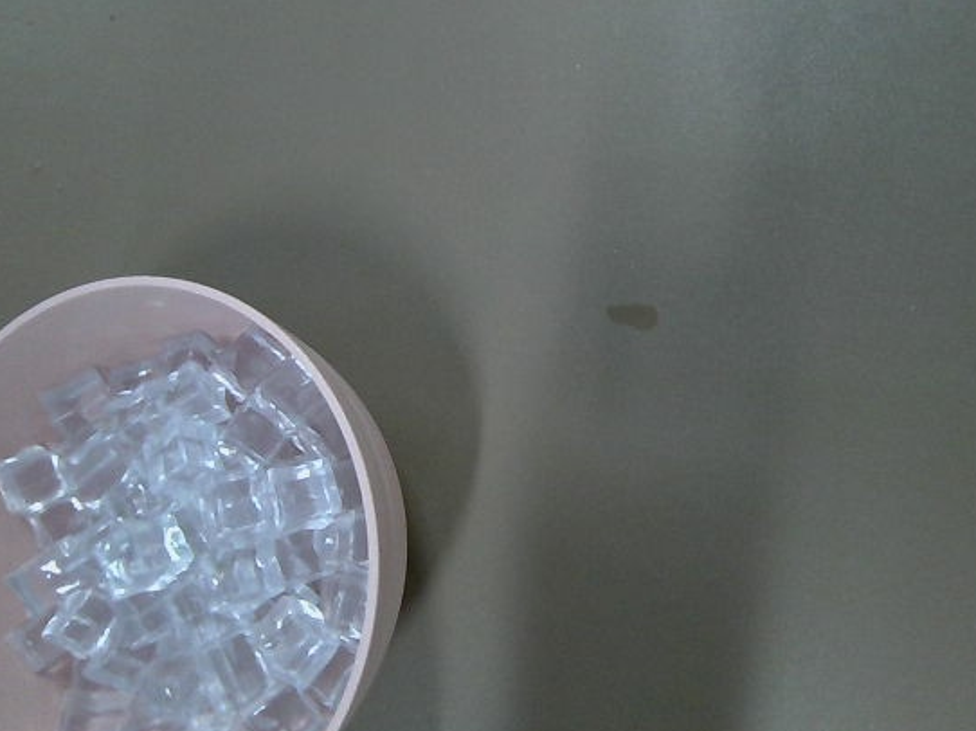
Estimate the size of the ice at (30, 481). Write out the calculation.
True span ≈ 2.6 cm
Opposite edges: (20, 452), (41, 509)
Apparent span = √((41 − 20)² + (509 − 452)²) = 61 px
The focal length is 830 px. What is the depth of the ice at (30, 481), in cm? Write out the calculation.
Distance = focal length × true span ÷ apparent span = 830 × 2.6 ÷ 61 = 35.4 cm
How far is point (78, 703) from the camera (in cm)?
32.6
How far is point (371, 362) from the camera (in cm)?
37.7
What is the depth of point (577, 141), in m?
0.367
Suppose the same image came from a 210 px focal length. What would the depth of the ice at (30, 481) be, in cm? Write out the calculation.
Distance = focal length × true span ÷ apparent span = 210 × 2.6 ÷ 61 = 9.0 cm
